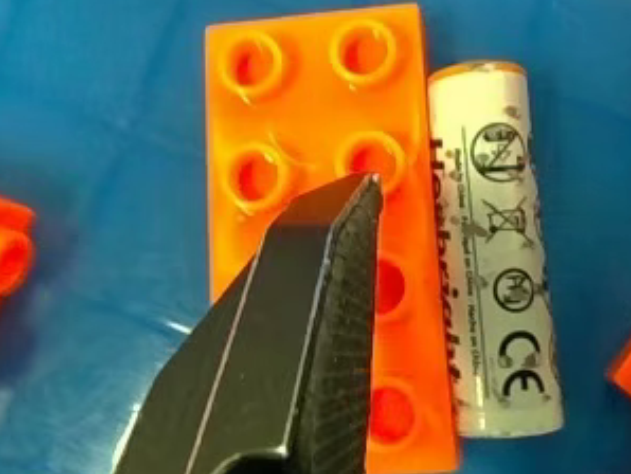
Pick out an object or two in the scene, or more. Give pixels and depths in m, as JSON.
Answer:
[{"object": "long orange block", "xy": [314, 106], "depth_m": 0.119}]

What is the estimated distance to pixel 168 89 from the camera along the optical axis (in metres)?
0.137

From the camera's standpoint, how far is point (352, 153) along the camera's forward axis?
11.7 centimetres

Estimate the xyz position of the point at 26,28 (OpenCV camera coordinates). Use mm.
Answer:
(-49, -36, 144)

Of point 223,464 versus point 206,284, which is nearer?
point 223,464

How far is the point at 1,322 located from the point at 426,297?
0.068m

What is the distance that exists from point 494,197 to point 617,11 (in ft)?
0.123

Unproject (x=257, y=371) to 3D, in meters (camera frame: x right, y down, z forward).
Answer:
(-0.005, 0.011, 0.070)

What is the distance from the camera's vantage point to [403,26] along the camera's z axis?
0.387ft

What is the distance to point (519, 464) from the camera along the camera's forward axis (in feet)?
0.384

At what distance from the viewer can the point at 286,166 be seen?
0.117 metres

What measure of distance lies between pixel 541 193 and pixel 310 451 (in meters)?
0.067

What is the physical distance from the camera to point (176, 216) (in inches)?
5.25

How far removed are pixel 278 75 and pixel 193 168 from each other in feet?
0.080

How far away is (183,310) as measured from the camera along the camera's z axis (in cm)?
13.1

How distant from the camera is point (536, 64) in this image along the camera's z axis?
12.3 cm

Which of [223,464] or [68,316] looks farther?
[68,316]
